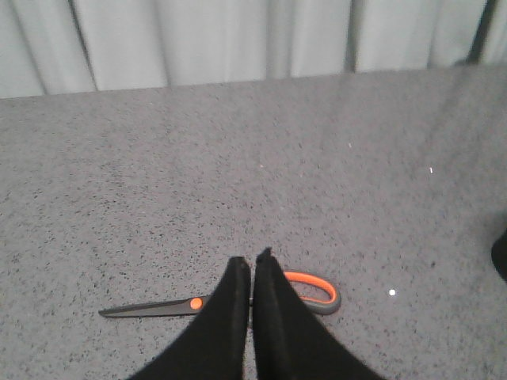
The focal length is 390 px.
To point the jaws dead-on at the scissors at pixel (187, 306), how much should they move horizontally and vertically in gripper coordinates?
Move 5.3 cm left and 14.7 cm down.
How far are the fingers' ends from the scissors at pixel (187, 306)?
That's about 23.2 cm.
